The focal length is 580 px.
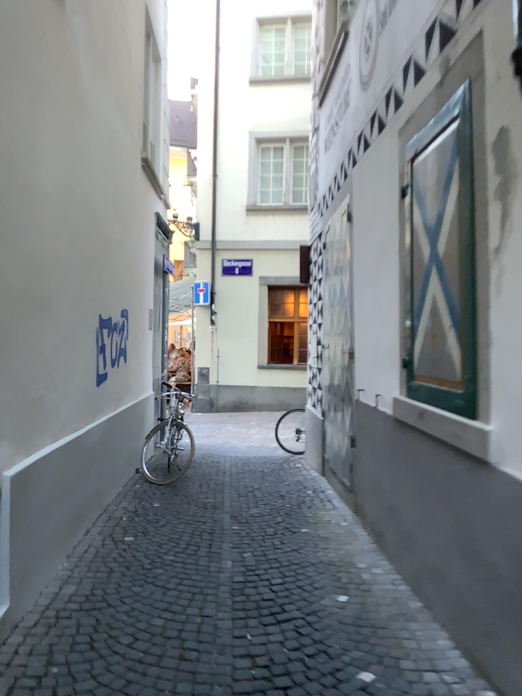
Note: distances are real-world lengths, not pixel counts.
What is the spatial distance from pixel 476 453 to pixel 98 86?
12.5ft

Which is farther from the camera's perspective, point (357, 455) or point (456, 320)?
point (357, 455)

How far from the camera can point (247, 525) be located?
4556 millimetres

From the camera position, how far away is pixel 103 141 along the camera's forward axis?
4.74 meters

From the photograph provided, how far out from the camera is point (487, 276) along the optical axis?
2.43m

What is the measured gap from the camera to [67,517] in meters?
3.75

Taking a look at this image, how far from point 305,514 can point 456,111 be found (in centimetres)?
336

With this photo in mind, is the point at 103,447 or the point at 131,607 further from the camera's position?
the point at 103,447

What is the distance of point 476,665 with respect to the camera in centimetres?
247

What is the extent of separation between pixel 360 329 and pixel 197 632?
264 cm

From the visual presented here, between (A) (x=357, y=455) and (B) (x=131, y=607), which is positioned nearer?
(B) (x=131, y=607)

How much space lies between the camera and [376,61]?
404 cm

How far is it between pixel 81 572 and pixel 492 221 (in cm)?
292

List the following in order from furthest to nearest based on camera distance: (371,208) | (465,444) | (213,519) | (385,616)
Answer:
(213,519)
(371,208)
(385,616)
(465,444)

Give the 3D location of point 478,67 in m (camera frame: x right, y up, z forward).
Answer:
(0.89, 1.14, 2.37)

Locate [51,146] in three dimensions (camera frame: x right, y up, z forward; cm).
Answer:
(-119, 114, 331)

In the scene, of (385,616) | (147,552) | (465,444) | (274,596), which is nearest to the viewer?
(465,444)

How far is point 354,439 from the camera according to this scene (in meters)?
4.90

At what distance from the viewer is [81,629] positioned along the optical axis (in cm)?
278

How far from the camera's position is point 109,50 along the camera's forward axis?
467cm

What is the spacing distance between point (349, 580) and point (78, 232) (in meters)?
2.85

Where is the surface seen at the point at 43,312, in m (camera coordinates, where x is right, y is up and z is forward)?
(-1.21, 0.20, 3.23)

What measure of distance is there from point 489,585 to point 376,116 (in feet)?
10.0
